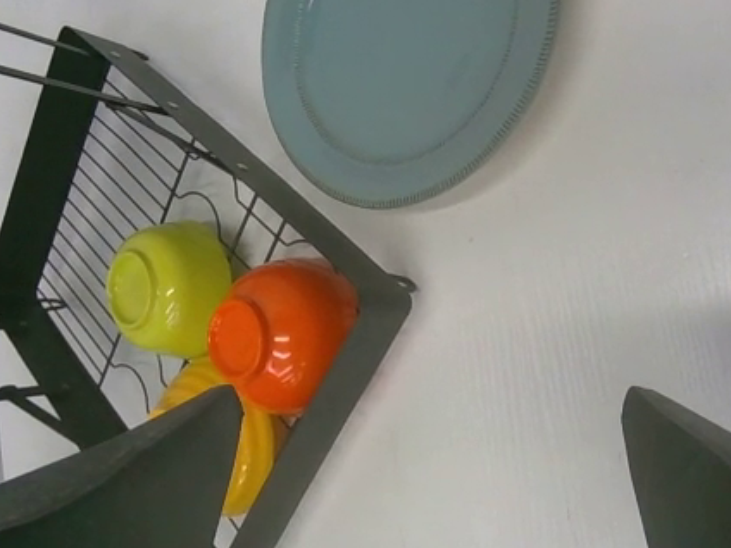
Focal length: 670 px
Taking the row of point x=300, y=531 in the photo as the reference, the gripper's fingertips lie above it.
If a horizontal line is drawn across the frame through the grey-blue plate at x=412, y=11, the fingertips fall below it.
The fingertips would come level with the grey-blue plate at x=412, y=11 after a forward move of 325 mm.
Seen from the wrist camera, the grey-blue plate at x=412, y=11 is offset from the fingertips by 10 mm to the left.
